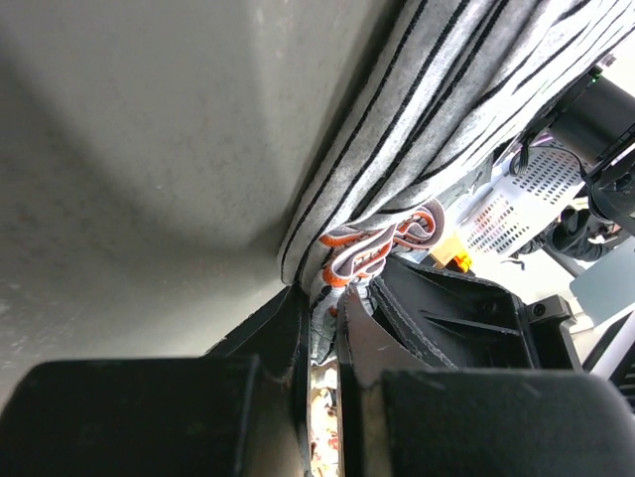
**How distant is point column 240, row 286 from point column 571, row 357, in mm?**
147 millimetres

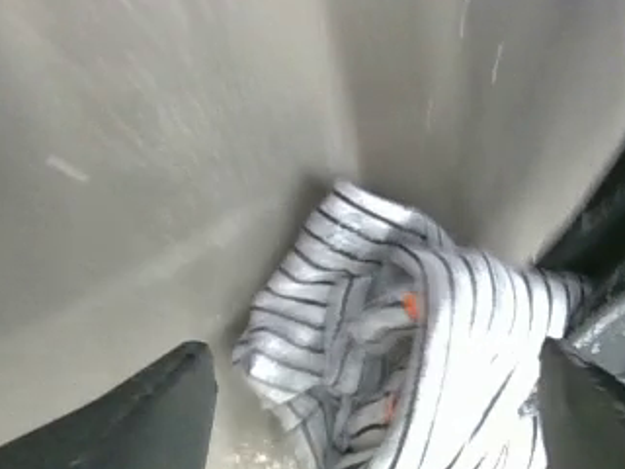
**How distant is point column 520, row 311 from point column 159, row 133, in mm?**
95 millimetres

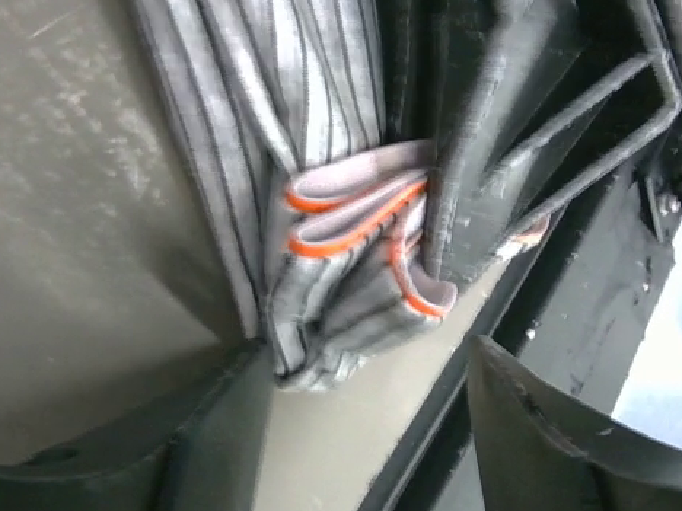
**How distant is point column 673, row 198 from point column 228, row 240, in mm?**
309 millimetres

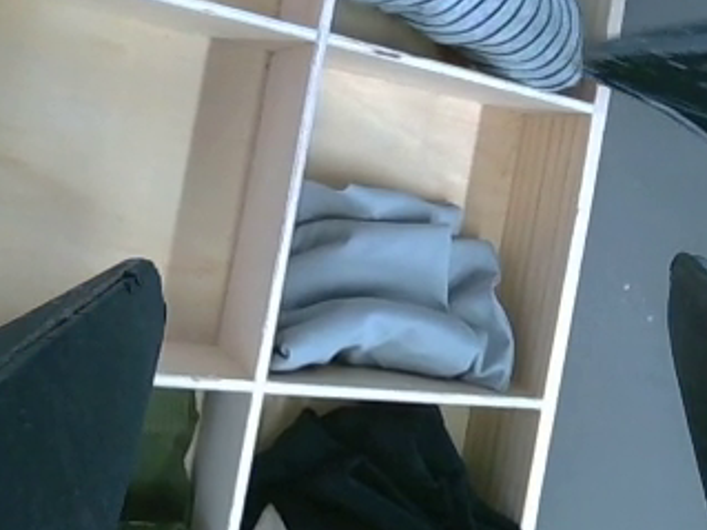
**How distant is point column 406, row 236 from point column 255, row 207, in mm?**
53 millimetres

